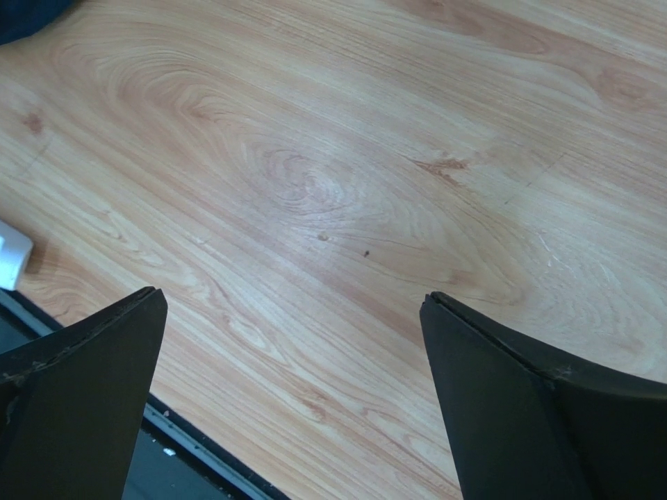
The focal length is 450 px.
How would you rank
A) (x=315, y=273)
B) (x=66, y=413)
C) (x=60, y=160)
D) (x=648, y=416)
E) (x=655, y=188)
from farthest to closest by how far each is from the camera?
(x=60, y=160)
(x=315, y=273)
(x=655, y=188)
(x=66, y=413)
(x=648, y=416)

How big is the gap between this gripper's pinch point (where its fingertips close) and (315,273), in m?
0.091

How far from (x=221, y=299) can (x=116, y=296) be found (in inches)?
3.06

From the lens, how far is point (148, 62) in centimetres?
25.2

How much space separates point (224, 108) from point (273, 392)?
0.533 feet

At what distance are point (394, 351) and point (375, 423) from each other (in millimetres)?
42

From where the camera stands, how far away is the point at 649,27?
0.623 feet

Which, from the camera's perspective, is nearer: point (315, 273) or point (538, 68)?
point (538, 68)

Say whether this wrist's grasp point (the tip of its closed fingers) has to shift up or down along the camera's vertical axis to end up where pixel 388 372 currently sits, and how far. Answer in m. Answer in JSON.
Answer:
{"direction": "down", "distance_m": 0.047}

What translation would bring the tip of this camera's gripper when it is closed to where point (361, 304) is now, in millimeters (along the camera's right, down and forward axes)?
(29, 12, 86)

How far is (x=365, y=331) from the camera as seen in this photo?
0.774ft

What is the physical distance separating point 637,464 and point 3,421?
90 millimetres

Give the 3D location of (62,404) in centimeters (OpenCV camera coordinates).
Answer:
(-5.3, 3.0, 8.2)

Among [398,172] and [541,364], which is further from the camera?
[398,172]

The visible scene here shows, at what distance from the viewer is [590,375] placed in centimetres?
8.1

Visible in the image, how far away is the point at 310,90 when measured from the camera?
22.9 centimetres

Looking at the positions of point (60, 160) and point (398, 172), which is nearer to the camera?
point (398, 172)

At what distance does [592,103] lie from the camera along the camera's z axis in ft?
0.649

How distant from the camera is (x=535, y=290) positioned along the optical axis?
212 millimetres

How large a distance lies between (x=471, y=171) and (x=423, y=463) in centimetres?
14.9

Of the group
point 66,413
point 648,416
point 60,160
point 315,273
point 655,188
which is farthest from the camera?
point 60,160

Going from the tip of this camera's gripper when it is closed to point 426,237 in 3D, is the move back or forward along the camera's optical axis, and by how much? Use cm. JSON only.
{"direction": "forward", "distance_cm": 7.3}

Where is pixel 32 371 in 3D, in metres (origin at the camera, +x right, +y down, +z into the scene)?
(-0.054, 0.022, 0.076)

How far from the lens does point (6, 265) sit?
265 millimetres

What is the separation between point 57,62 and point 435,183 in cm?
24.8

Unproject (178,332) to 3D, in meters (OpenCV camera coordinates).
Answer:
(-0.095, 0.051, 0.268)

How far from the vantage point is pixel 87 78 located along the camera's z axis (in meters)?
0.265
